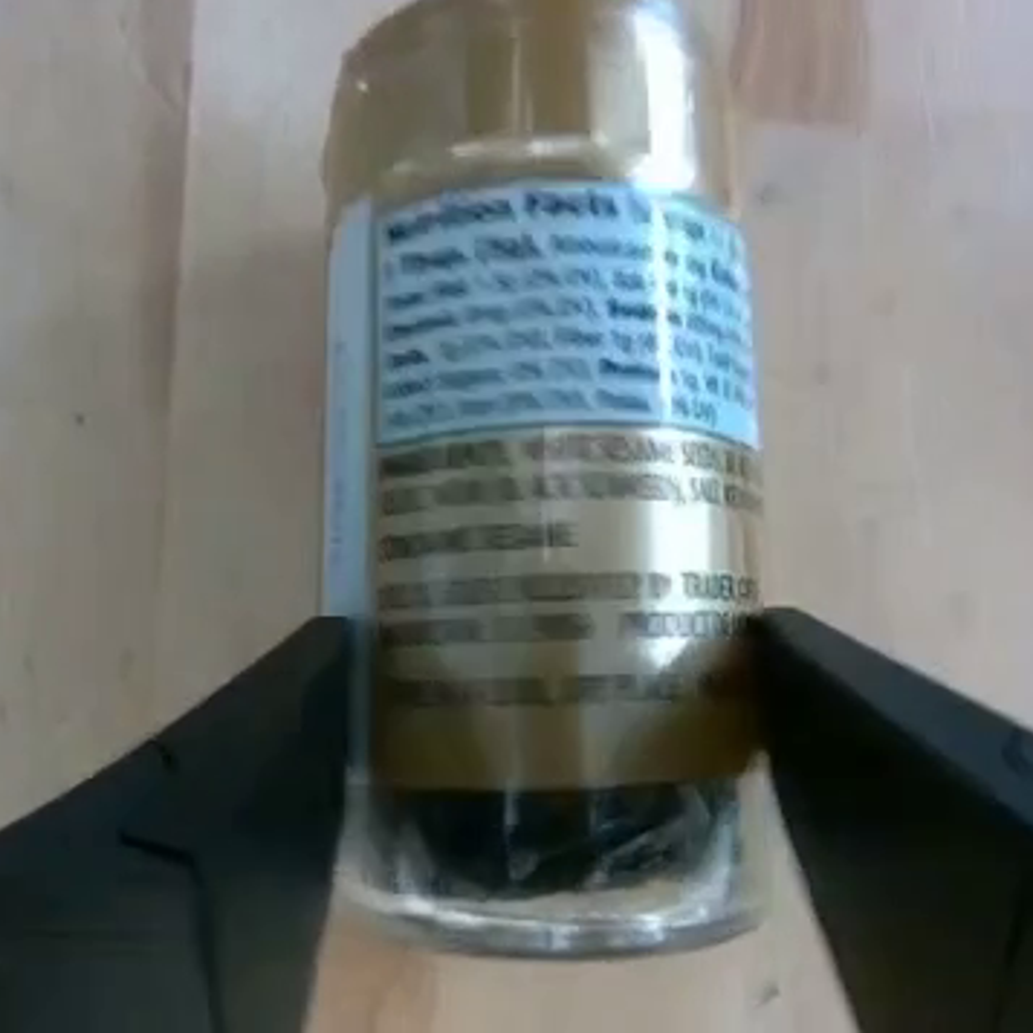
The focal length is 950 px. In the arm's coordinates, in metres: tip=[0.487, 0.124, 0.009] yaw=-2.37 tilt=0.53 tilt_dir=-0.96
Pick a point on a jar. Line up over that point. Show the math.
Jar: pixel (539, 426)
Where the gripper would land: (573, 668)
Error right in the picture: about -0.007 m
Error up in the picture: about 0.023 m
Picture right, in the arm's axes = (cos(yaw), sin(yaw)) = (cos(-2.37), sin(-2.37)) = (-0.717, -0.697)
Picture up, in the arm's axes = (-sin(yaw), cos(yaw)) = (0.697, -0.717)
Move = error right * picture right + error up * picture up = -0.007 * (-0.717, -0.697) + 0.023 * (0.697, -0.717) = (0.021, -0.012) m
Target = tip + move = (0.487, 0.124) + (0.021, -0.012) = (0.508, 0.112) m
Distance to move = sqrt(0.021^2 + (-0.012)^2) = 0.024 m
Already lined up (within 0.02 m)? 0.024 >= 0.02, so no
